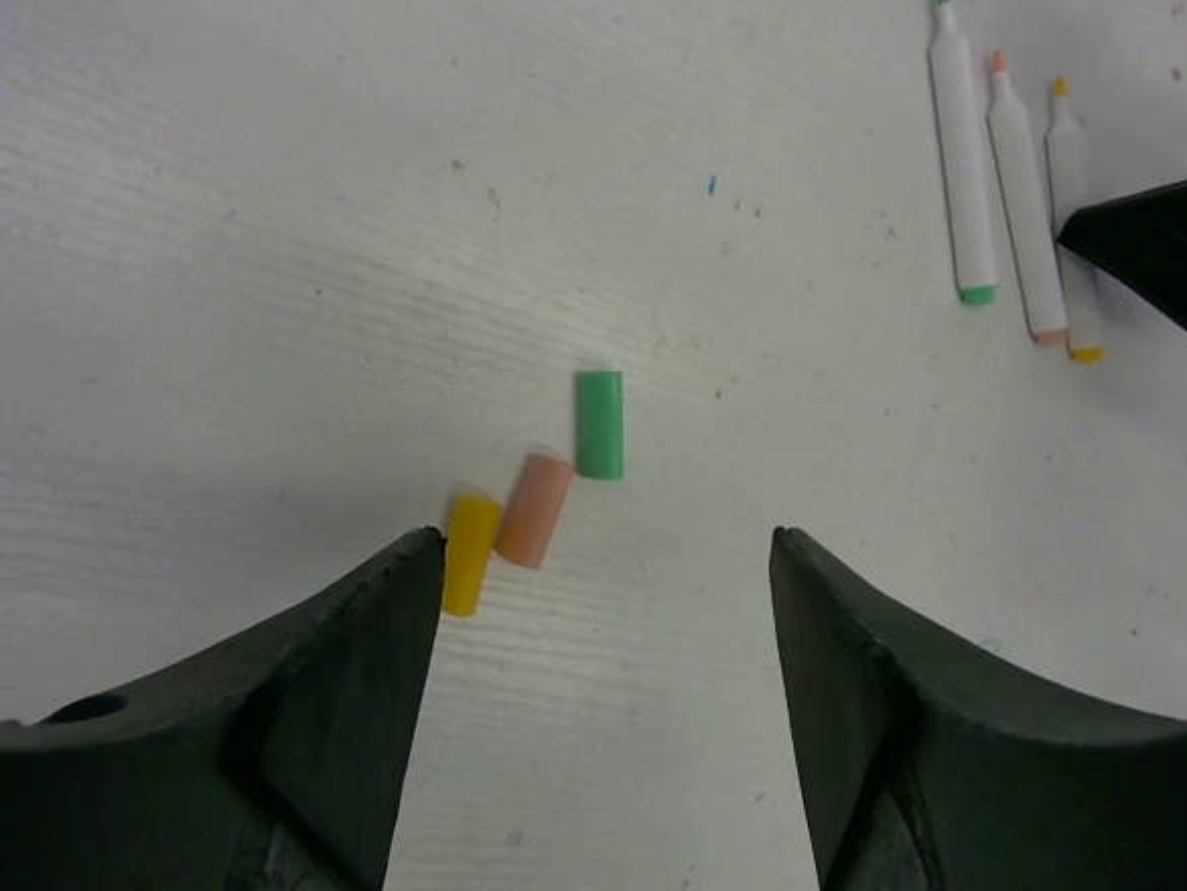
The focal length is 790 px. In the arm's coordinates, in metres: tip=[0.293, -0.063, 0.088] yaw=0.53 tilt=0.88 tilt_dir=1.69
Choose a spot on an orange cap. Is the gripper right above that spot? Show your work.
Orange cap: pixel (548, 475)
Where the gripper would land: (504, 483)
Gap right in the picture ≈ 0.011 m
Gap up in the picture ≈ 0.001 m
Picture right, in the arm's axes = (cos(yaw), sin(yaw)) = (cos(0.53), sin(0.53)) = (0.863, 0.506)
Picture up, in the arm's axes = (-sin(yaw), cos(yaw)) = (-0.506, 0.863)
Move = gap right * picture right + gap up * picture up = 0.011 * (0.863, 0.506) + 0.001 * (-0.506, 0.863) = (0.009, 0.006) m
Goal = tip + move = (0.293, -0.063) + (0.009, 0.006) = (0.302, -0.057) m
Distance to move = sqrt(0.009^2 + 0.006^2) = 0.011 m
Lined up (within 0.02 m)? 0.011 < 0.02, so yes
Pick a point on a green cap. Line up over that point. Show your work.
Green cap: pixel (597, 384)
Where the gripper would land: (504, 483)
Gap right in the picture ≈ 0.025 m
Gap up in the picture ≈ 0.027 m
Picture right, in the arm's axes = (cos(yaw), sin(yaw)) = (cos(0.53), sin(0.53)) = (0.863, 0.506)
Picture up, in the arm's axes = (-sin(yaw), cos(yaw)) = (-0.506, 0.863)
Move = gap right * picture right + gap up * picture up = 0.025 * (0.863, 0.506) + 0.027 * (-0.506, 0.863) = (0.008, 0.036) m
Goal = tip + move = (0.293, -0.063) + (0.008, 0.036) = (0.301, -0.027) m
Distance to move = sqrt(0.008^2 + 0.036^2) = 0.037 m
Lined up to begin with (within 0.02 m)? 0.037 >= 0.02, so no
